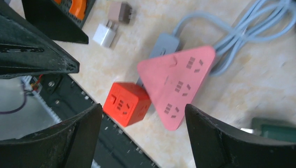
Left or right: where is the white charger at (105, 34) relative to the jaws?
Hmm, left.
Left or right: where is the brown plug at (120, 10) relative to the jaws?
Hmm, left.
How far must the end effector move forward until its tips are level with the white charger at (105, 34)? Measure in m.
0.228 m or so.
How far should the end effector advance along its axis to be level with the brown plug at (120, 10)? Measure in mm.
The brown plug at (120, 10) is 252 mm ahead.
